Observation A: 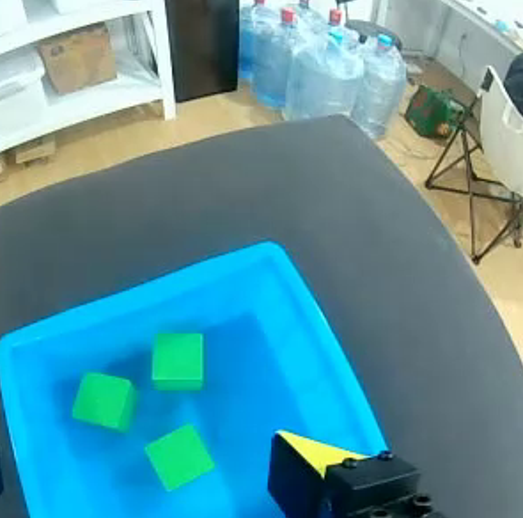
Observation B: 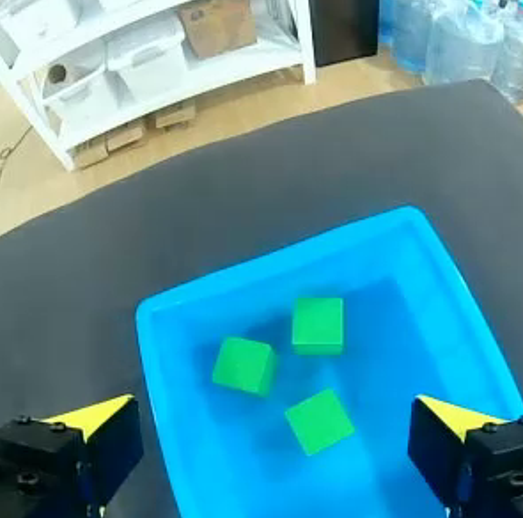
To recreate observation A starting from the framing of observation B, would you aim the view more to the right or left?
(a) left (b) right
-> b
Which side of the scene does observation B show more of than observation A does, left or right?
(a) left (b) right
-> a
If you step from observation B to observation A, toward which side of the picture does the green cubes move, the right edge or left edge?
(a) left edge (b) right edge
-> a
